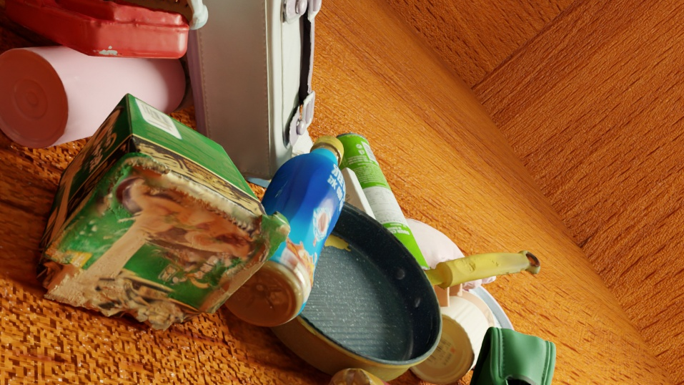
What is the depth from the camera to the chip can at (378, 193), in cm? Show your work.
Edge pixels: (357, 135), (424, 269)
Real span parallel to the image plane ≈ 18.3 cm
Span in the image = sqrt((424 - 357)^2 + (269 - 135)^2) = 150 px
Focal length ≈ 660 px
Distance = focal length * real span / span in the image = 660 * 18.3 / 150 = 80.5 cm
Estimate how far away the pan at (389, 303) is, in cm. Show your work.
Edge pixels: (273, 331), (537, 261)
Real span parallel to the image plane ≈ 26.6 cm
Span in the image = sqrt((537 - 273)^2 + (331 - 261)^2) = 273 px
Distance = focal length * real span / span in the image = 660 * 26.6 / 273 = 64.3 cm
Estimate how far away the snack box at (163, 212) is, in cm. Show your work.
Edge pixels: (203, 135), (64, 303)
Real span parallel to the image plane ≈ 13.9 cm
Span in the image = sqrt((203 - 64)^2 + (303 - 135)^2) = 218 px
Distance = focal length * real span / span in the image = 660 * 13.9 / 218 = 42.1 cm
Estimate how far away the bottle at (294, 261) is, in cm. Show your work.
Edge pixels: (329, 136), (257, 326)
Real span parallel to the image plane ≈ 16.4 cm
Span in the image = sqrt((329 - 257)^2 + (326 - 136)^2) = 203 px
Distance = focal length * real span / span in the image = 660 * 16.4 / 203 = 53.3 cm
